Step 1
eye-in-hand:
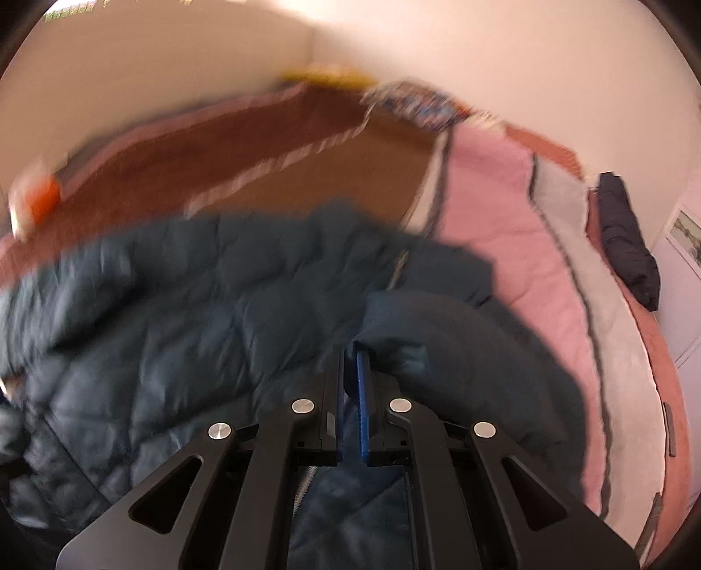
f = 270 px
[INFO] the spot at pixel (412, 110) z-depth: 89.0 cm.
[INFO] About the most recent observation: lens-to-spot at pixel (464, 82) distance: 100.6 cm.
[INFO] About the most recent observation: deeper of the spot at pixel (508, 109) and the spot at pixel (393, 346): The spot at pixel (508, 109).
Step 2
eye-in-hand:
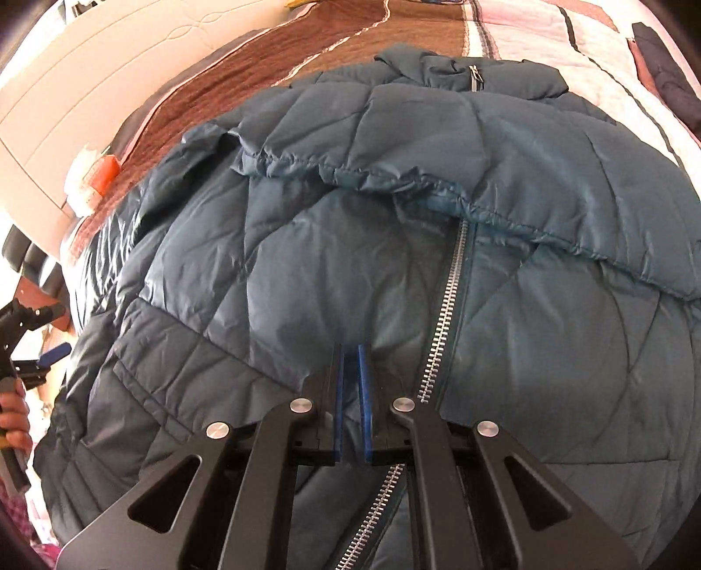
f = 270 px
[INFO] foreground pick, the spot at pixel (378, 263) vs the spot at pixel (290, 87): The spot at pixel (378, 263).
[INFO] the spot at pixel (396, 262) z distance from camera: 13.1 cm.
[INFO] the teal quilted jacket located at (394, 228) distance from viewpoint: 14.6 cm.
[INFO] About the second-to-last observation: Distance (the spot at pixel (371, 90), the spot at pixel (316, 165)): 86.0 cm.
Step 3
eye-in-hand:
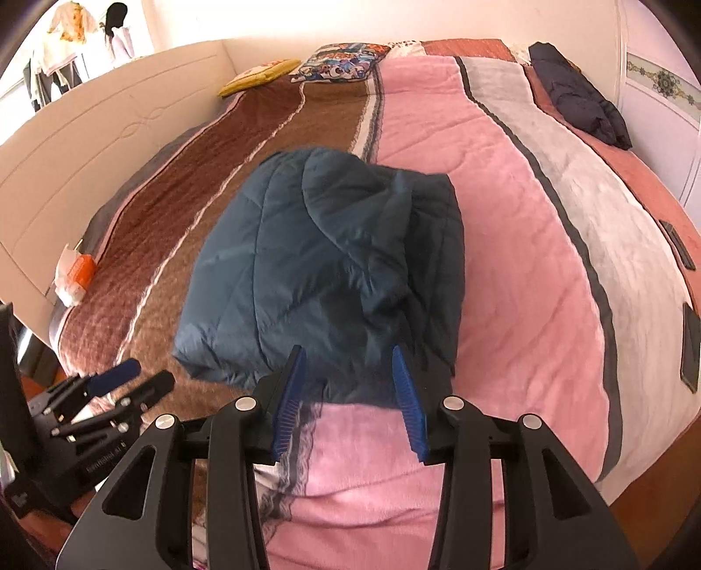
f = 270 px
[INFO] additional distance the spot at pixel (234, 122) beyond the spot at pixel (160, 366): 55.7 cm.
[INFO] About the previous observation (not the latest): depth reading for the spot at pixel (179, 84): 43.9 cm.
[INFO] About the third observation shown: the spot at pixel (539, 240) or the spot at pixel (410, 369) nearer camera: The spot at pixel (410, 369).
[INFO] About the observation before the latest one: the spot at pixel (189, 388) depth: 11.7 cm.
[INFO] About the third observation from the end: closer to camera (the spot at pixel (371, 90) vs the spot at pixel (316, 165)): The spot at pixel (316, 165).
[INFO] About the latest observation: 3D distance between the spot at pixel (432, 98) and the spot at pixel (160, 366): 111.7 cm.
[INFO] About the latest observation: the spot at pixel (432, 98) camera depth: 79.8 cm.
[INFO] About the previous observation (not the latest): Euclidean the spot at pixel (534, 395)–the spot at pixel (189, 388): 16.7 cm.
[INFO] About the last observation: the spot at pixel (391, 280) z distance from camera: 19.4 cm.
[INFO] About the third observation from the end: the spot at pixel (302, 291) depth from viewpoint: 27.3 cm.
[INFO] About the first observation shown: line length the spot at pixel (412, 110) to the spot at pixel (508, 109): 63.4 cm.
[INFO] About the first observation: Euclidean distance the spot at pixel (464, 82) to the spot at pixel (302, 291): 144.5 cm.
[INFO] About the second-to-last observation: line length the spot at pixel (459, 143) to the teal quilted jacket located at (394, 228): 6.0 cm.
